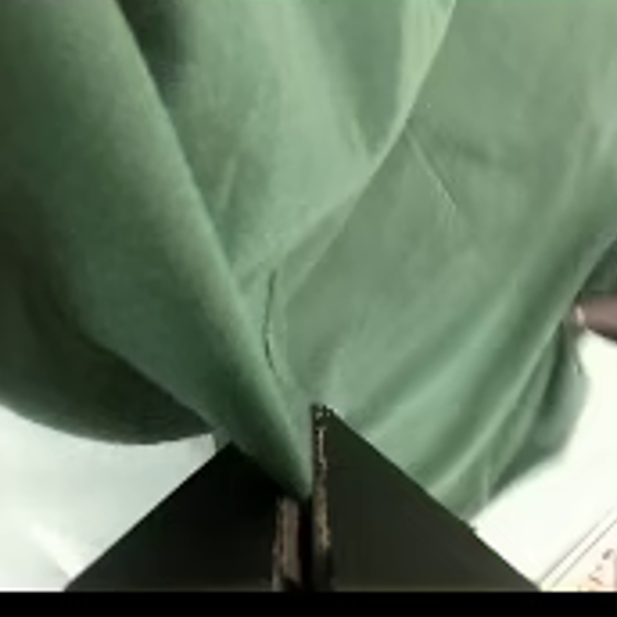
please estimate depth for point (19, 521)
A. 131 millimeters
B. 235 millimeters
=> B. 235 millimeters
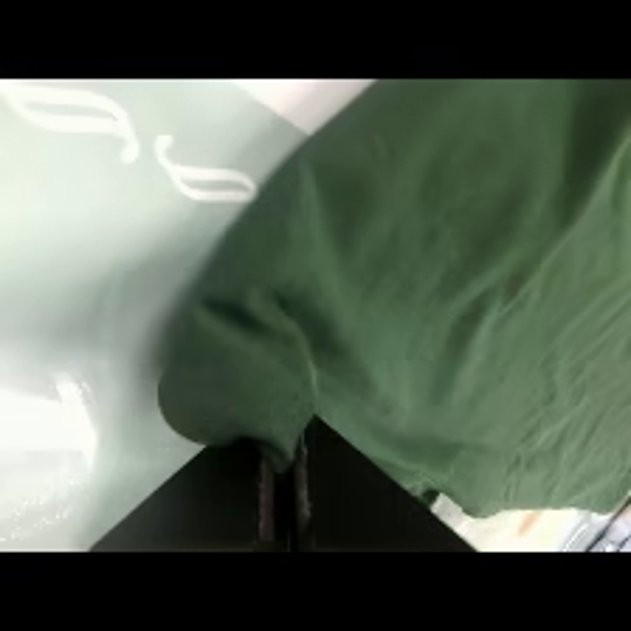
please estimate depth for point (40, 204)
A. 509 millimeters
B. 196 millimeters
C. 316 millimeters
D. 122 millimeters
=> D. 122 millimeters
